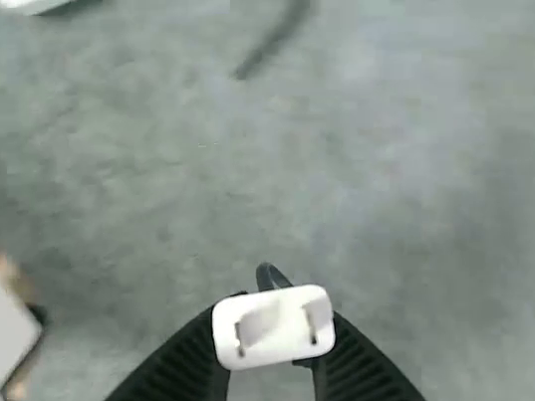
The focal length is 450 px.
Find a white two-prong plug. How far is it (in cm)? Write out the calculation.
Position in the image: (281, 325)
Edges: (213, 337), (332, 317)
Size in pixels = √((332 - 213)² + (337 - 317)²) = 121 px
Actual size ≈ 2.8 cm
Distance = focal length · actual size / size in pixels = 450 · 2.8 / 121 = 10.4 cm
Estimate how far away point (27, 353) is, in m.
0.25
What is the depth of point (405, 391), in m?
0.09
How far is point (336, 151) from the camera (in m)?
0.23
